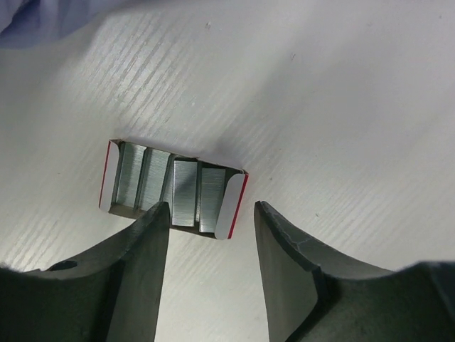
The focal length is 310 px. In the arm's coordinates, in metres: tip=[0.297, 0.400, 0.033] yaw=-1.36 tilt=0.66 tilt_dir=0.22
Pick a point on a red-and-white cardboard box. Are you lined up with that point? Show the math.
Red-and-white cardboard box: pixel (237, 181)
Where the gripper would land if lowered straight down: (211, 197)
Offset right in the image: about 0.014 m
Offset up in the image: about 0.009 m
Image right, in the arm's axes = (cos(yaw), sin(yaw)) = (cos(-1.36), sin(-1.36)) = (0.209, -0.978)
Image up, in the arm's axes = (-sin(yaw), cos(yaw)) = (0.978, 0.209)
Move = offset right * image right + offset up * image up = 0.014 * (0.209, -0.978) + 0.009 * (0.978, 0.209) = (0.012, -0.012) m
New position = tip + move = (0.297, 0.400) + (0.012, -0.012) = (0.309, 0.388) m
Distance to move = sqrt(0.012^2 + (-0.012)^2) = 0.017 m
Lined up (within 0.02 m)? 0.017 < 0.02, so yes
